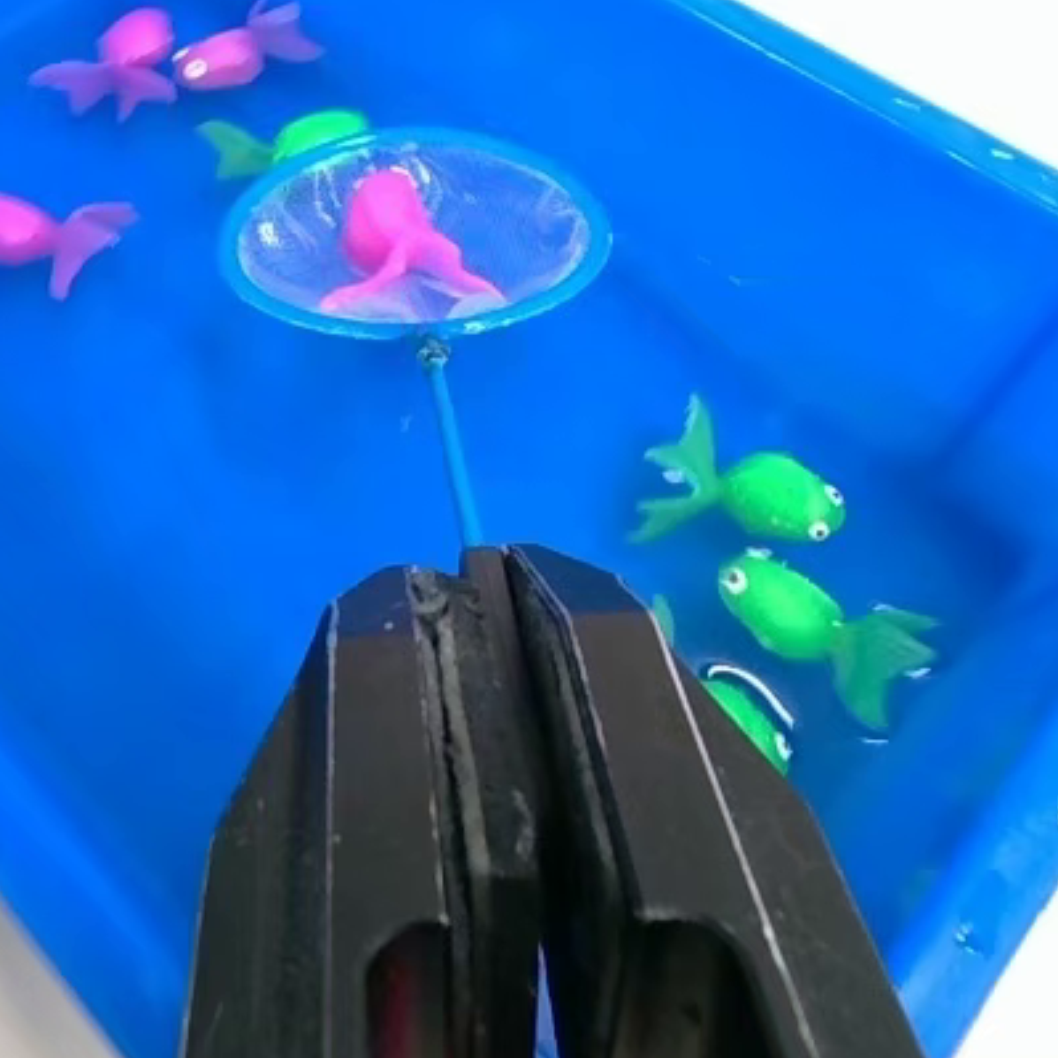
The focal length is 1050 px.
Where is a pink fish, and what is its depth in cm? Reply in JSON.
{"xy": [139, 41], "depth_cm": 26.2}
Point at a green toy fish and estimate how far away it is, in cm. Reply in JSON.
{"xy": [245, 147], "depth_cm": 25.4}
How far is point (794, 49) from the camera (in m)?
0.19
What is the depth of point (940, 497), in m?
0.20
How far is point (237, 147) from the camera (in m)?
0.26
